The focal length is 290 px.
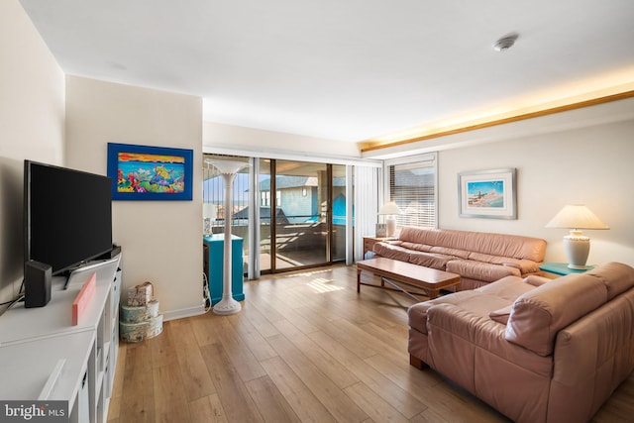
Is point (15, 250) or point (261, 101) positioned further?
point (261, 101)

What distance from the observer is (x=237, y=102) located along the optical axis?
345 centimetres

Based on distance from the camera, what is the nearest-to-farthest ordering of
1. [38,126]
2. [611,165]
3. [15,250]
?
1. [15,250]
2. [38,126]
3. [611,165]

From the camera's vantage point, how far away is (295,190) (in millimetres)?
5336

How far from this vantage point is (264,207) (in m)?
4.96

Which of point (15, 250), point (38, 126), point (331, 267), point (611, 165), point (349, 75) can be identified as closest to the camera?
point (15, 250)

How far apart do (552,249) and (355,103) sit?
10.3ft

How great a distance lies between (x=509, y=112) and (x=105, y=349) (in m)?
4.85

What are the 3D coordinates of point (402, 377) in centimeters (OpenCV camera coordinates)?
(63, 123, 213)

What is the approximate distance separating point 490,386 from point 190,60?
3.24 metres

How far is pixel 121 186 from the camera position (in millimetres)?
2855

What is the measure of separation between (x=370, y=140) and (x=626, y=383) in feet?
15.4

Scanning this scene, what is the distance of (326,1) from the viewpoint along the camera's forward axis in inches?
68.0

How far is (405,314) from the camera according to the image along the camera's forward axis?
10.9 ft

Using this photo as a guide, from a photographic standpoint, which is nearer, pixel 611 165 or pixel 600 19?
pixel 600 19

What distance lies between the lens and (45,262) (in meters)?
1.51

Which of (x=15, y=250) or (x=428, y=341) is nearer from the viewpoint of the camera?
(x=15, y=250)

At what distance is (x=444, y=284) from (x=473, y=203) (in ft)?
6.38

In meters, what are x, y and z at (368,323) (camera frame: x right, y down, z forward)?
(0.54, 1.18, 3.05)

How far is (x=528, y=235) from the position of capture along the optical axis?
156 inches

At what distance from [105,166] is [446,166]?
4760mm

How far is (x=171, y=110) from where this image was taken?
10.1ft

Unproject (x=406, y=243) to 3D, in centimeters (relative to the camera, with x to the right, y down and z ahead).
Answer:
(158, 56, 509)
